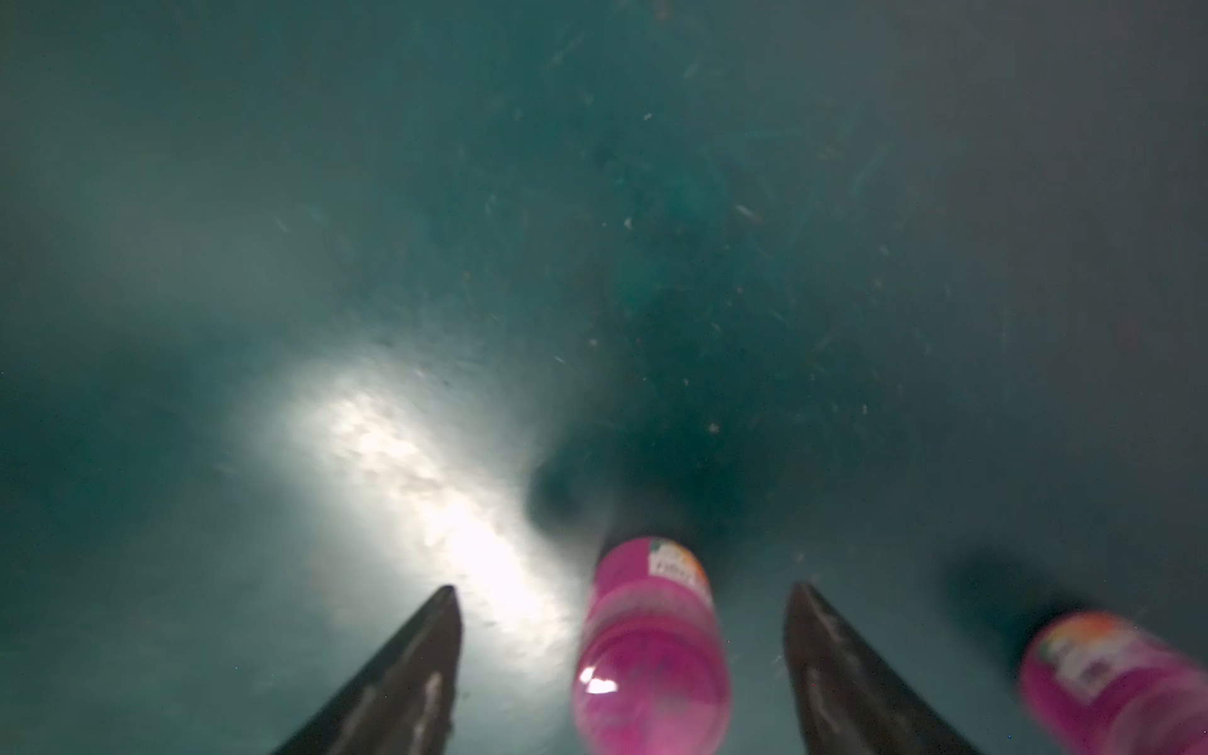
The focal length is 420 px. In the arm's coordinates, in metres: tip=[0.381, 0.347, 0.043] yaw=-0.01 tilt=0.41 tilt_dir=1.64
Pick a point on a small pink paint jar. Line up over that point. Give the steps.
Small pink paint jar: pixel (652, 652)
Going straight down, the gripper lands at: (618, 610)
Error right in the image ~ 0.008 m
Error up in the image ~ 0.000 m
Image right, in the arm's axes = (cos(yaw), sin(yaw)) = (cos(-0.01), sin(-0.01)) = (1.000, -0.010)
Image up, in the arm's axes = (-sin(yaw), cos(yaw)) = (0.010, 1.000)
Move = error right * image right + error up * image up = 0.008 * (1.000, -0.010) + 0.000 * (0.010, 1.000) = (0.008, 0.000) m
Goal = tip + move = (0.381, 0.347) + (0.008, 0.000) = (0.389, 0.347) m
Length of the move = sqrt(0.008**2 + 0.000**2) = 0.008 m
Lined up already (within 0.02 m)? 0.008 < 0.02, so yes
